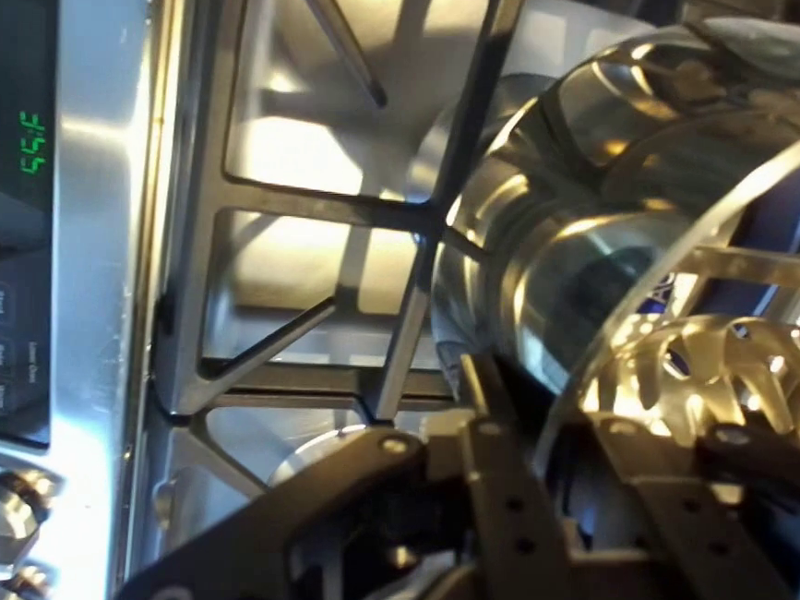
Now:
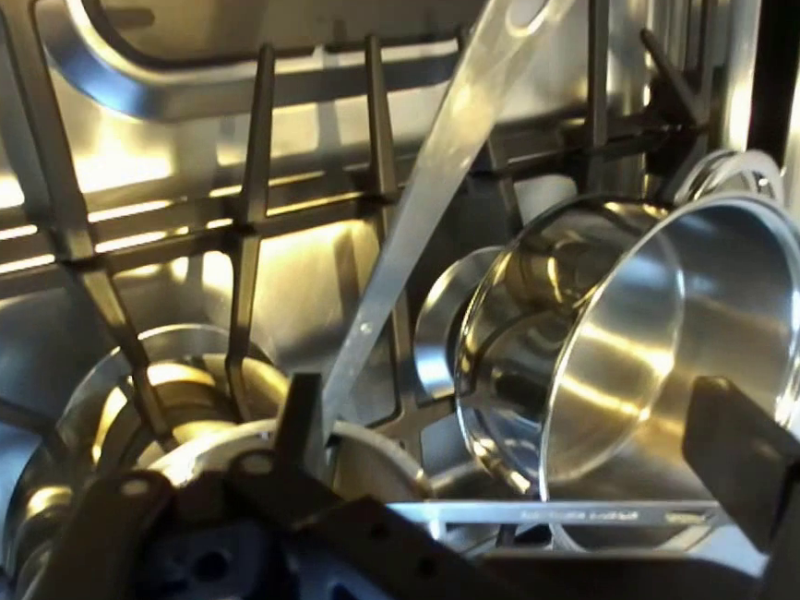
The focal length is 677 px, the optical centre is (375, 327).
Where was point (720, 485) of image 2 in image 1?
on the gripper
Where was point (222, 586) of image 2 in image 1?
on the gripper
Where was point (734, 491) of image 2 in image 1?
on the gripper
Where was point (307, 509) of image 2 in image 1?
on the gripper
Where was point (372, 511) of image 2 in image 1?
on the gripper
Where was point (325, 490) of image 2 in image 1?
on the gripper
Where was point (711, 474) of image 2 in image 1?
on the gripper
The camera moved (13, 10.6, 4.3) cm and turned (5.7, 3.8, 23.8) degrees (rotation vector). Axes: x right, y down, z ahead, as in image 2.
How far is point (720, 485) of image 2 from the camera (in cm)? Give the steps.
In image 1: it moves with the camera, so can't triangulate
Estimated depth ≈ 14.4 cm
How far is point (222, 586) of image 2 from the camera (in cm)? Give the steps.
In image 1: it moves with the camera, so can't triangulate
Estimated depth ≈ 11.5 cm
